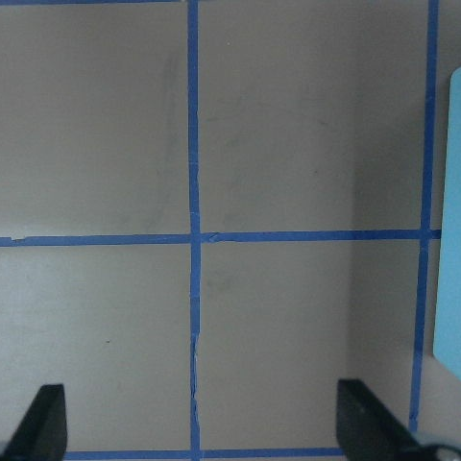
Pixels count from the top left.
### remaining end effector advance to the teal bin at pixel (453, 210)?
Around 0.279 m to go.

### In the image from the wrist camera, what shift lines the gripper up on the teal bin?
The move is 0.270 m to the right and 0.052 m up.

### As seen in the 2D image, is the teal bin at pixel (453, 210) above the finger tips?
Yes.

